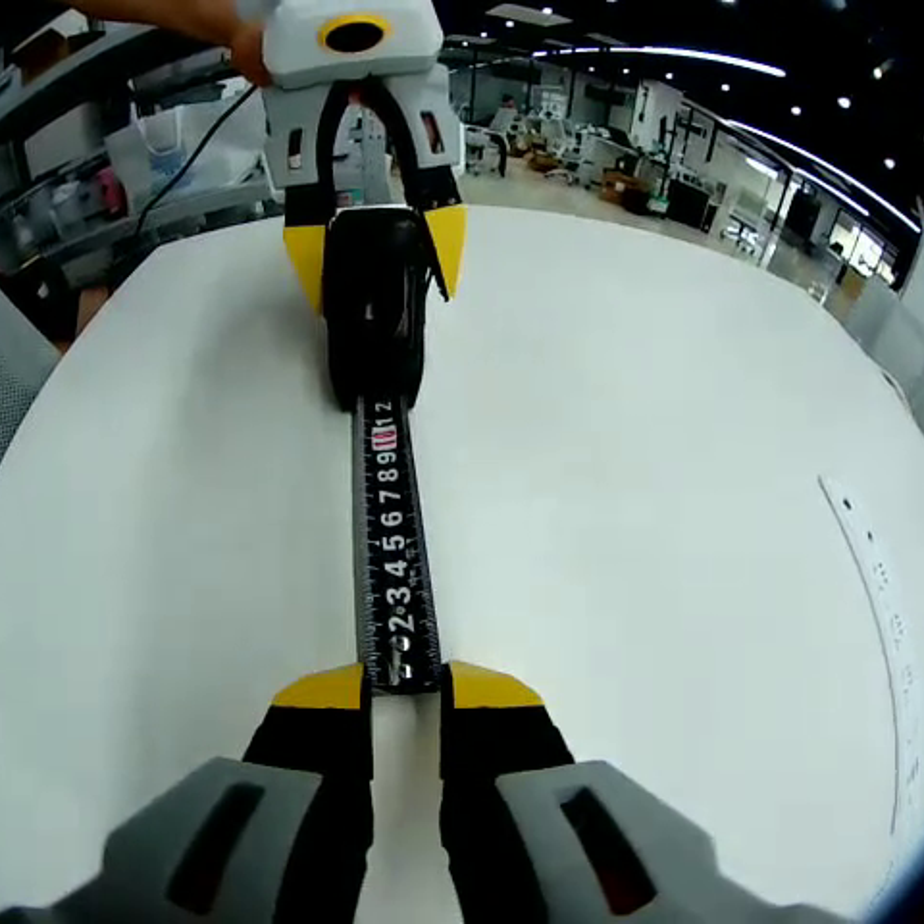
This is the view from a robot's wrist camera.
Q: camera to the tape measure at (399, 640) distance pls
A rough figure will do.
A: 12 cm
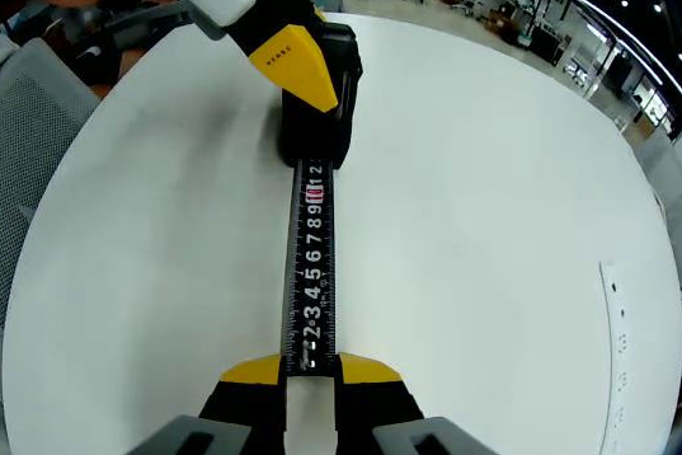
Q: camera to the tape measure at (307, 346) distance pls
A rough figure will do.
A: 11 cm
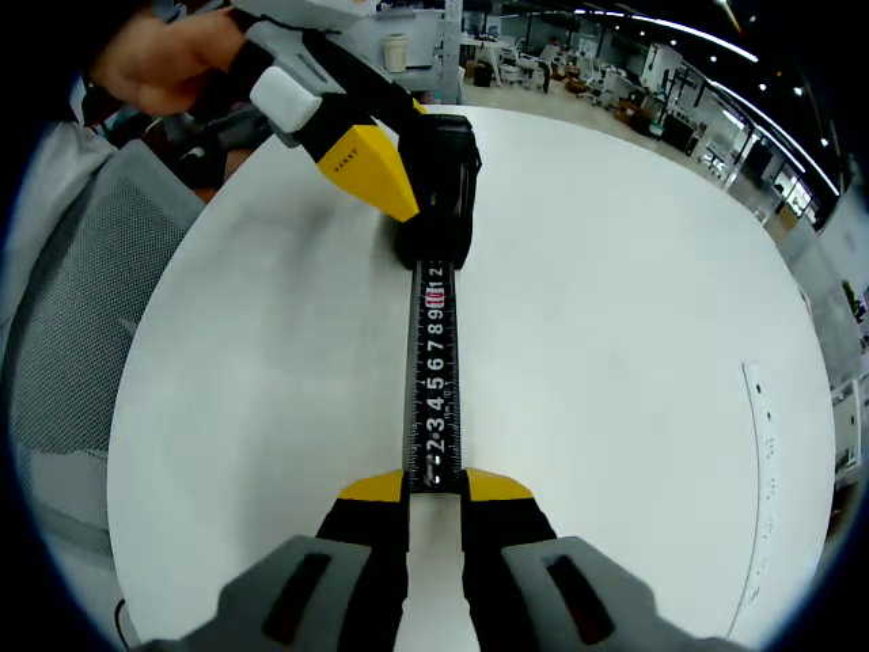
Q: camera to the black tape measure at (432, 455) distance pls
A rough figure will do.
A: 12 cm
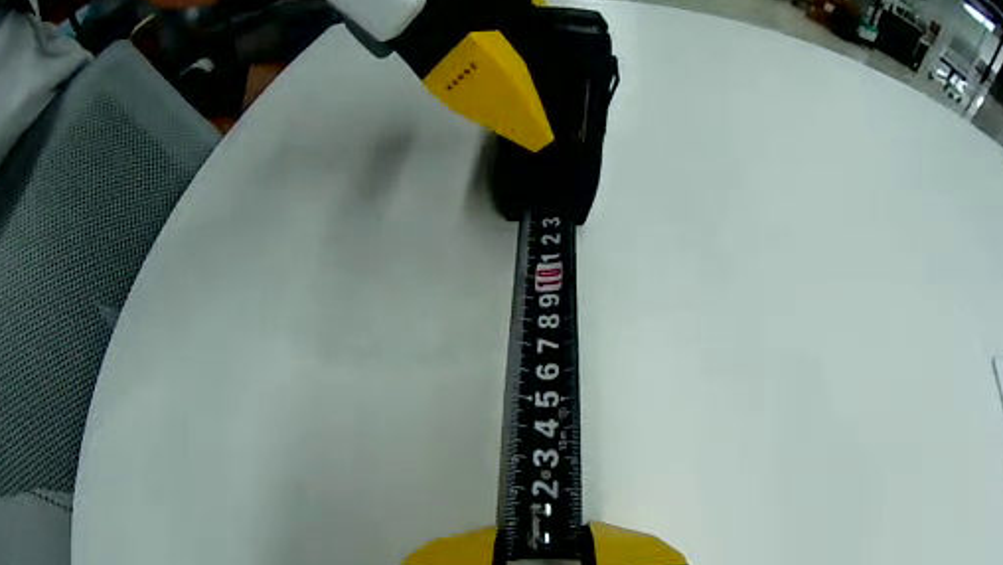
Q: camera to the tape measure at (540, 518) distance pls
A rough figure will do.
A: 11 cm
